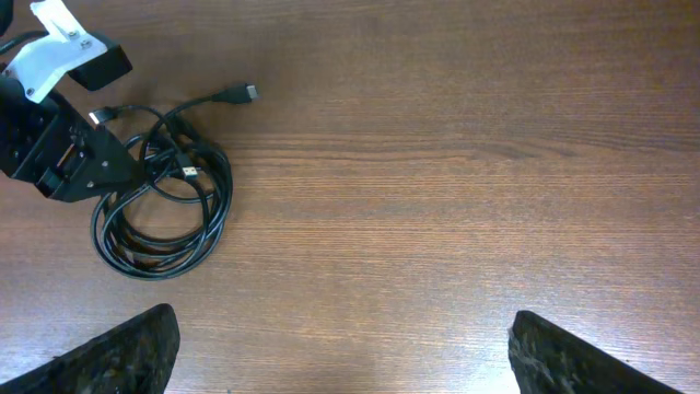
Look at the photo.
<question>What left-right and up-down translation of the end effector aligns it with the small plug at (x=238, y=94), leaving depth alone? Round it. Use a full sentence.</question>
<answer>The gripper is lined up with the small plug at (x=238, y=94) once it moves 12 cm left and 1 cm up.</answer>
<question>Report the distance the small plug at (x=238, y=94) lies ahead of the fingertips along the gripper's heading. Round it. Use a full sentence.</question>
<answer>In the pointing direction, the distance still to close between the jaws and the small plug at (x=238, y=94) is 33 cm.</answer>
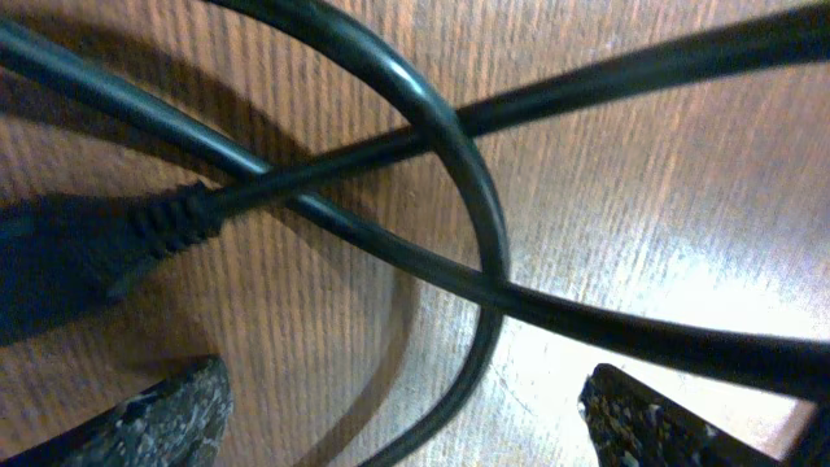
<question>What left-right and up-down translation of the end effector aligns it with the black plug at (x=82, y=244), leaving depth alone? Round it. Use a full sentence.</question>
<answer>The gripper is lined up with the black plug at (x=82, y=244) once it moves 6 cm left and 4 cm up.</answer>
